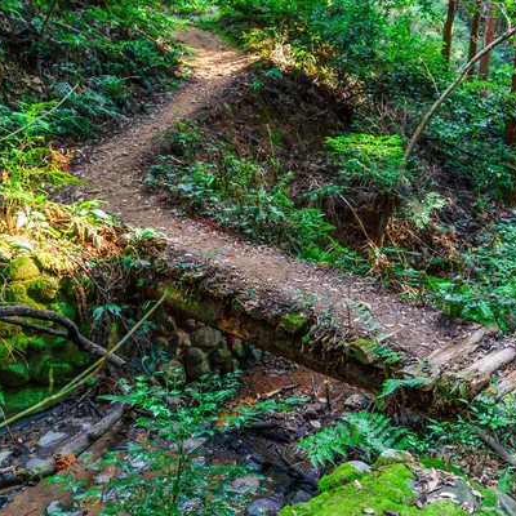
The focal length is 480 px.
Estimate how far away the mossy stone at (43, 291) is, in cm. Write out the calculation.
Edge pixels: (27, 289), (59, 289)
Physical span ≈ 33.7 cm
Span in the image = 59 - 27 = 32 px
Depth = focal length * physical span / span in the image = 480 * 33.7 / 32 = 505.5 cm
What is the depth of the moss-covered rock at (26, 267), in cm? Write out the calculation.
Edge pixels: (8, 271), (40, 271)
Physical span ≈ 32.5 cm
Span in the image = 40 - 8 = 32 px
Depth = focal length * physical span / span in the image = 480 * 32.5 / 32 = 487.5 cm
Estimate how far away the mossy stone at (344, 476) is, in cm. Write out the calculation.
Edge pixels: (317, 489), (371, 467)
Physical span ≈ 30.9 cm
Span in the image = sqrt((371 - 317)^2 + (489 - 467)^2) = 58 px
Depth = focal length * physical span / span in the image = 480 * 30.9 / 58 = 255.7 cm
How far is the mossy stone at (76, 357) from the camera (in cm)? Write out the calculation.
Edge pixels: (63, 343), (93, 361)
Physical span ≈ 37.8 cm
Span in the image = sqrt((93 - 63)^2 + (361 - 343)^2) = 35 px
Depth = focal length * physical span / span in the image = 480 * 37.8 / 35 = 518.4 cm
